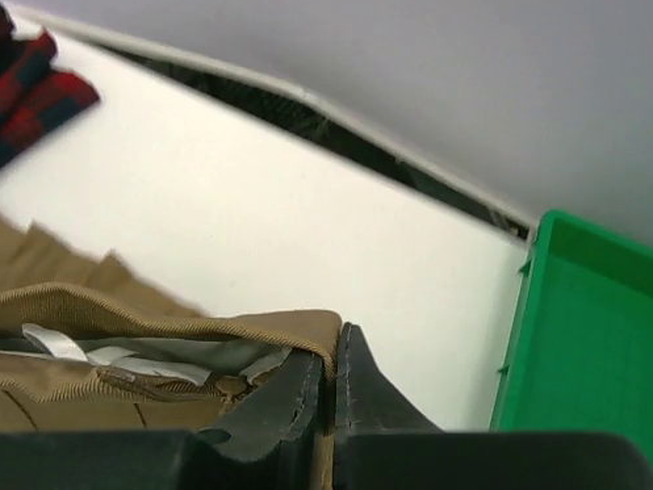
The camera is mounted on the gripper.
Measured from the camera, the surface at (70, 120) is 583 mm away.
In camera coordinates, the surface at (547, 61) has a depth of 467 mm.
The z-distance from the camera to the surface at (68, 37) is 660 mm.
